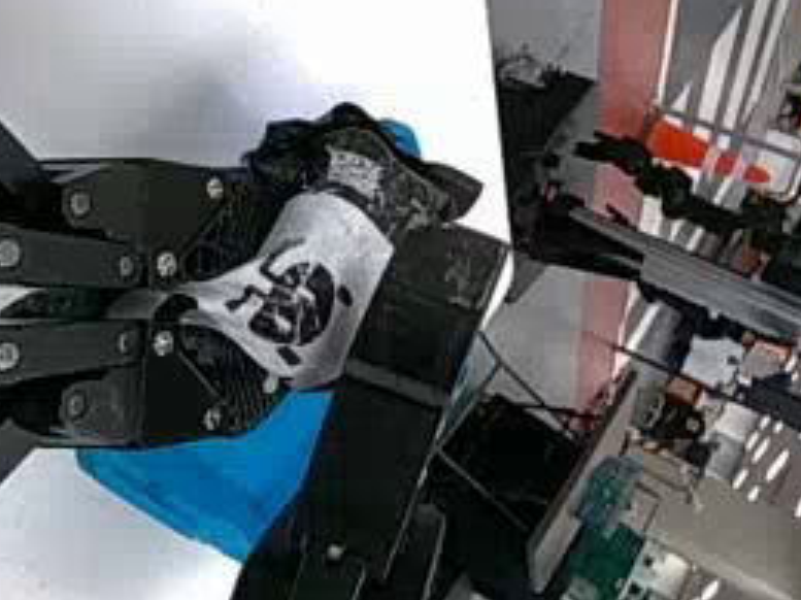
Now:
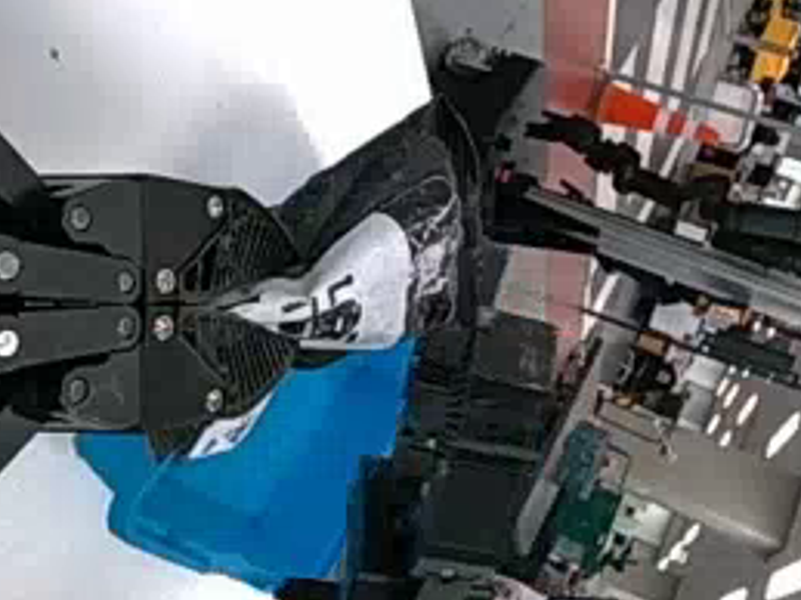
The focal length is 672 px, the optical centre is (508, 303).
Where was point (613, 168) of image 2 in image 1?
[663, 192]
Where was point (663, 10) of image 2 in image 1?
[718, 52]
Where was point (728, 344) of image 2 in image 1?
[763, 394]
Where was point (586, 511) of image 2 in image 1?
[606, 552]
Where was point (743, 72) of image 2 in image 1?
[794, 121]
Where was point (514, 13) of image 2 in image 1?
[572, 36]
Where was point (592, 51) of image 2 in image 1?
[645, 84]
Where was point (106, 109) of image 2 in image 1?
out of view
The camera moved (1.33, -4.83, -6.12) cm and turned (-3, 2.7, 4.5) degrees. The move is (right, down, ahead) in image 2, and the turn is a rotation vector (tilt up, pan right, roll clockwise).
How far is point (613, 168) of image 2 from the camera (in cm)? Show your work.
Match in image 1: (663, 192)
Lens distortion: small
With the camera's turn undone = (663, 192) rotated by (3, -2.7, -4.5) degrees = (621, 146)
Shift in y = 146 - 168 = -22 px
Pixels from centre = 146 - 303 = -157 px
Depth = (focal length * move down - pixels from centre * move ahead) / shift = (672 * (-4.83) - (-157) * (-6.12)) / (-22) = (-3245.76 - 960.84) / (-22) = -4206.6 / (-22) = 191.2 cm
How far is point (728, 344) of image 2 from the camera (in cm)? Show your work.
Match in image 1: (763, 394)
Lens distortion: small
With the camera's turn undone = (763, 394) rotated by (3, -2.7, -4.5) degrees = (731, 339)
Shift in y = 339 - 344 = -5 px, too small to triangulate
Depth by eye ~ 586.6 cm
